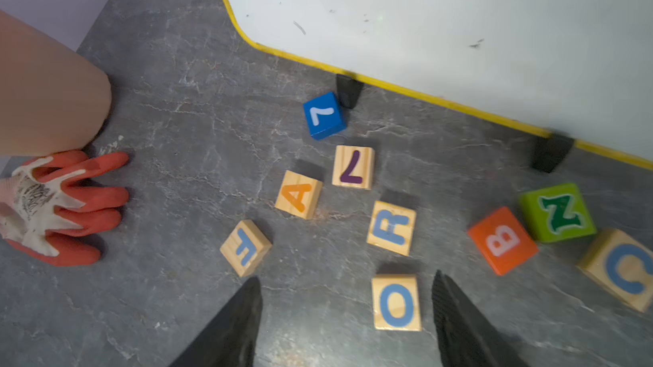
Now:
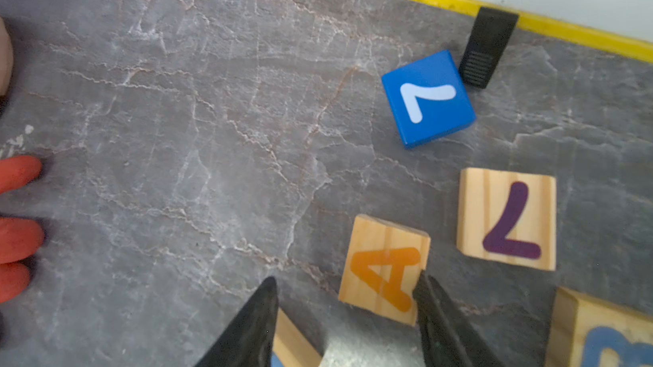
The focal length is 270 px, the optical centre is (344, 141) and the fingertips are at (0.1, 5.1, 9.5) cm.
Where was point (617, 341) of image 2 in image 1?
[388, 215]
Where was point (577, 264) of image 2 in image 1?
[388, 190]
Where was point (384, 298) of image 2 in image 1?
[294, 206]
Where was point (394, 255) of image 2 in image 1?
[300, 187]
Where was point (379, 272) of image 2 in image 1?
[293, 194]
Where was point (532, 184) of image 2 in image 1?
[361, 151]
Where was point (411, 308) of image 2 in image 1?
[304, 210]
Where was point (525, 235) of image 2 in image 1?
[357, 173]
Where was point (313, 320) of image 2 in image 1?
[269, 227]
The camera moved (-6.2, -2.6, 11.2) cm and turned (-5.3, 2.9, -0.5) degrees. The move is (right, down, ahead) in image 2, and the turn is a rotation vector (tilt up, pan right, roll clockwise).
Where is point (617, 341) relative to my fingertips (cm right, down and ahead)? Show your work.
Same point in image 1: (388, 215)
Lens distortion: small
Without the rotation = (388, 215) rotated by (5.3, -2.9, 0.5) degrees = (373, 189)
Parallax in x = 373 - 617 = -244 px
Pixels from centre = 373 - 344 = 29 px
Depth = (focal length * move right - pixels from centre * move ahead) / parallax = (270 * (-6.2) - 29 * 11.2) / (-244) = (-1674 - 324.8) / (-244) = -1998.8 / (-244) = 8.2 cm
Right of the camera ≈ 8.3 cm
Down from the camera ≈ 5.7 cm
From the fingertips = (right, down, depth) - fingertips = (8.3, 5.7, 8.2) - (0.1, 5.1, 9.5) = (8.2, 0.6, -1.3) cm
Between the fingers? no
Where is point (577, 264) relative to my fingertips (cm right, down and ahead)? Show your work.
Same point in image 1: (388, 190)
Lens distortion: small
Without the rotation = (388, 190) rotated by (5.3, -2.9, 0.5) degrees = (373, 165)
Parallax in x = 373 - 577 = -204 px
Pixels from centre = 373 - 344 = 29 px
Depth = (focal length * move right - pixels from centre * move ahead) / parallax = (270 * (-6.2) - 29 * 11.2) / (-204) = (-1674 - 324.8) / (-204) = -1998.8 / (-204) = 9.8 cm
Right of the camera ≈ 8.5 cm
Down from the camera ≈ 4.2 cm
From the fingertips = (right, down, depth) - fingertips = (8.5, 4.2, 9.8) - (0.1, 5.1, 9.5) = (8.4, -0.9, 0.3) cm
Between the fingers? no
